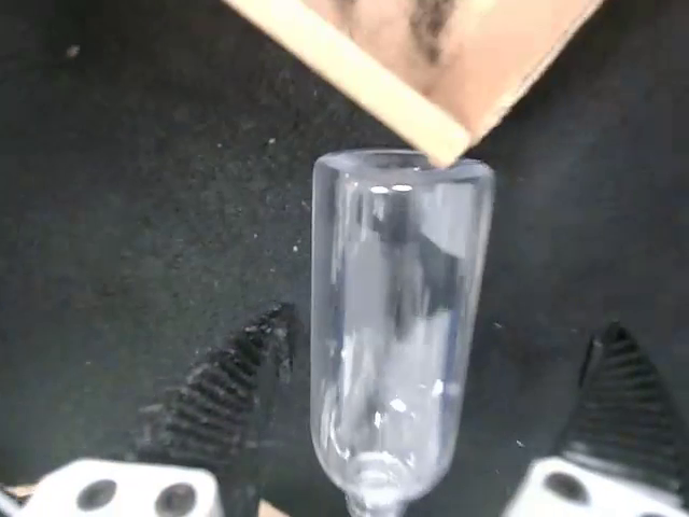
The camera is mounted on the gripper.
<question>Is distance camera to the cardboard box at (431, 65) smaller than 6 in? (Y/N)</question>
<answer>Y</answer>
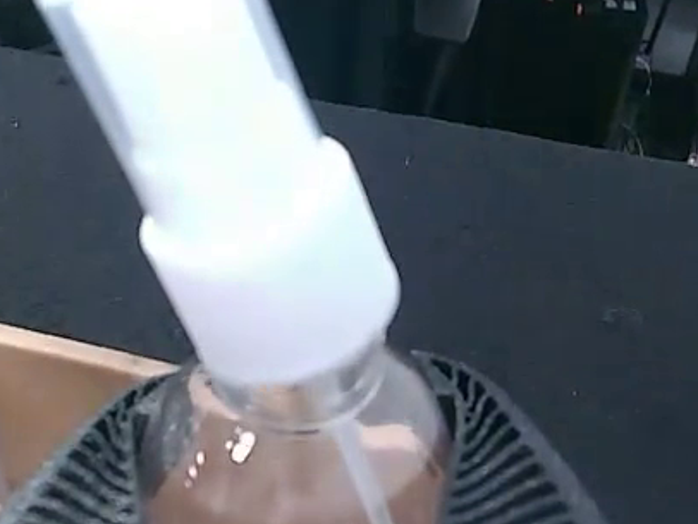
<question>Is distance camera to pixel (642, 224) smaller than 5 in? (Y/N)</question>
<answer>N</answer>
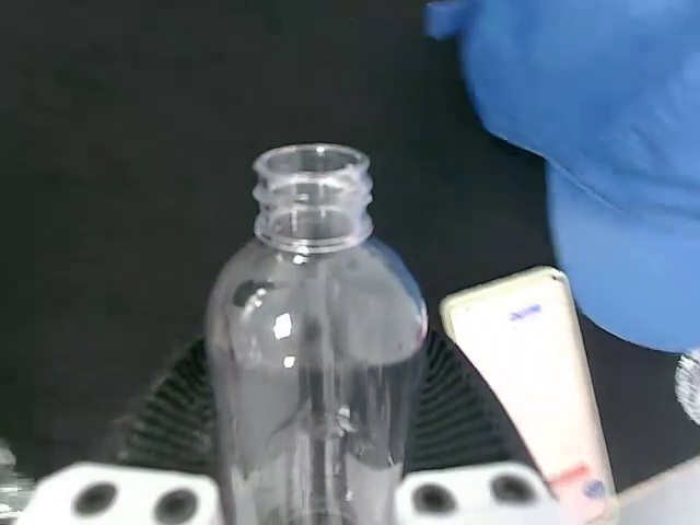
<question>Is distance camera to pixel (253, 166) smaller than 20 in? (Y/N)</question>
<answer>Y</answer>
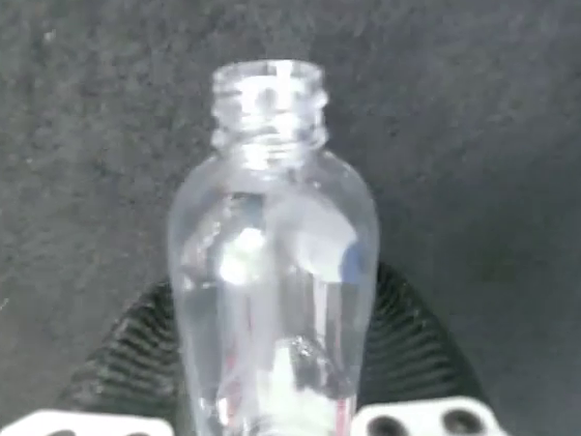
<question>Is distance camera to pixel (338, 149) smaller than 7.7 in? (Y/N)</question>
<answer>Y</answer>
